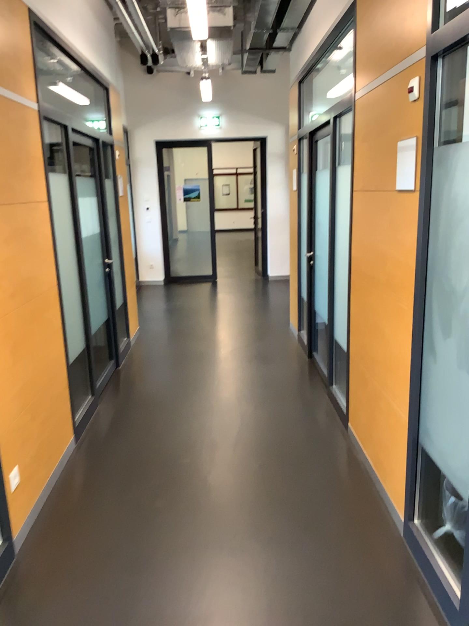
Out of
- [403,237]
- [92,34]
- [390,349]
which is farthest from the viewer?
[92,34]

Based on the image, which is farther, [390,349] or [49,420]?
[49,420]

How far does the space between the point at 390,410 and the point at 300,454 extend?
0.87m

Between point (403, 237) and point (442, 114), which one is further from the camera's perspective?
point (403, 237)

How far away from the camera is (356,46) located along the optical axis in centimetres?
290

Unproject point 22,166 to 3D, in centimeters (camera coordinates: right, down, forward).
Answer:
(-104, -69, 257)

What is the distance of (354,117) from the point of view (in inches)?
116

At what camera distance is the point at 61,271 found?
3258 mm

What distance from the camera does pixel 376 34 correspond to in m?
2.55

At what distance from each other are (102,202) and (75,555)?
316 centimetres

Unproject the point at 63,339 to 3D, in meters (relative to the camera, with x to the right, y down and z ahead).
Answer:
(-1.05, 0.21, 3.22)

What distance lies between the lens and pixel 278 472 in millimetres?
3012

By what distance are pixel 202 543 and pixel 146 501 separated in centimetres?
47

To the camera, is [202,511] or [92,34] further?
[92,34]

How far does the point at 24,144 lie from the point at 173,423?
81.5 inches

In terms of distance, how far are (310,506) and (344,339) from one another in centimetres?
116

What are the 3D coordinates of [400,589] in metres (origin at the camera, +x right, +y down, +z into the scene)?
(0.68, 1.15, 2.12)

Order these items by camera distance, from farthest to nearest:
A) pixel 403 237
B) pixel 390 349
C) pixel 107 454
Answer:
pixel 107 454 > pixel 390 349 > pixel 403 237

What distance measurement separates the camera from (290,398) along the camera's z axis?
4055 mm

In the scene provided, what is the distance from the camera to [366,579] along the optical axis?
2.18 m

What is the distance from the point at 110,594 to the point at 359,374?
1.75 m

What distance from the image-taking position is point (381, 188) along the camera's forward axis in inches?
99.4

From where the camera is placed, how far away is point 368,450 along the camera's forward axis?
9.51ft
